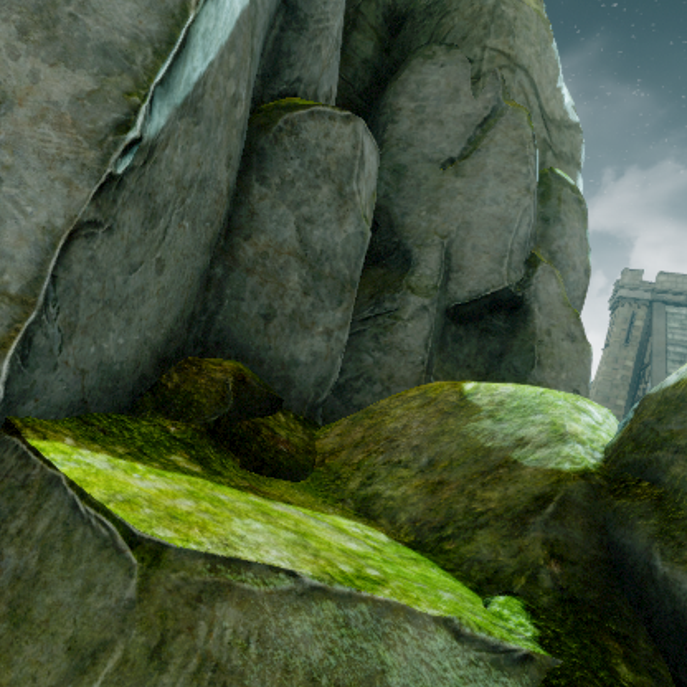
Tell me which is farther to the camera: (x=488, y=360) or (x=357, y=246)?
(x=488, y=360)

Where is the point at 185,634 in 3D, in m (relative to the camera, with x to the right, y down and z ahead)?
(-0.58, 1.08, 1.80)

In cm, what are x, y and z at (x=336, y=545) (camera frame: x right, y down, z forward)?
(-4, 112, 279)

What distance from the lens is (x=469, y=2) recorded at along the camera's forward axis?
9.31 m

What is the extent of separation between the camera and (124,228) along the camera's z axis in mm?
3484

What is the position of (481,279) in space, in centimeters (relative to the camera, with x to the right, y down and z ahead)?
(195, -86, 796)

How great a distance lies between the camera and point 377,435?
16.5ft

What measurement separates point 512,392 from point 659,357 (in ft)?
116

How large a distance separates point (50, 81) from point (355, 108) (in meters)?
7.34

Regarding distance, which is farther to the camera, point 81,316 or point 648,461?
point 648,461

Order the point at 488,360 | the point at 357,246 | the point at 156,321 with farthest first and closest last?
the point at 488,360 → the point at 357,246 → the point at 156,321

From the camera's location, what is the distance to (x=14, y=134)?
291 centimetres

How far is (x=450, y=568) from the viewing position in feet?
10.5

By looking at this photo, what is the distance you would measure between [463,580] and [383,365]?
455cm

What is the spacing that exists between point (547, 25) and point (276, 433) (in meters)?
8.63

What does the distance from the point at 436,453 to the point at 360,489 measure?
72 cm

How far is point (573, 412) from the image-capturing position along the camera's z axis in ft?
14.7

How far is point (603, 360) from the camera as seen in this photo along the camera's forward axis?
135 ft

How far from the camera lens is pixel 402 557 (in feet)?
10.3

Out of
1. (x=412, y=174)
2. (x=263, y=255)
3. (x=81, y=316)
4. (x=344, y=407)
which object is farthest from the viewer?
(x=412, y=174)

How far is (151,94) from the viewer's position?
3334mm

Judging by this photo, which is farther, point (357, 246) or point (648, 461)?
point (357, 246)

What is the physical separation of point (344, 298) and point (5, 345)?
3.91 meters
